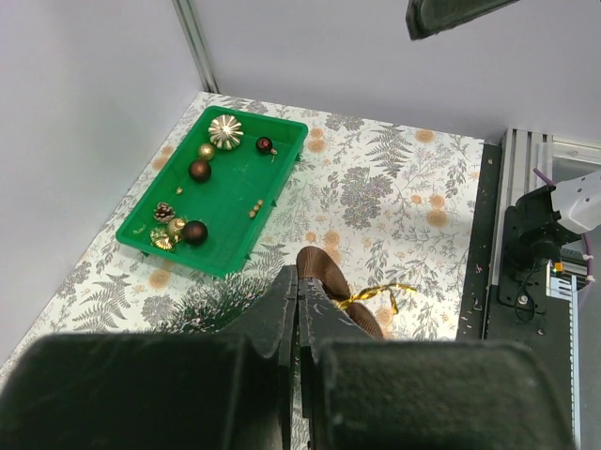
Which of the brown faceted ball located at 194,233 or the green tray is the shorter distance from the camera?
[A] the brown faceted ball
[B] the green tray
[A] the brown faceted ball
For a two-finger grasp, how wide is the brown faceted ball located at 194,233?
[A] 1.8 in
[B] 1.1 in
[A] 1.8 in
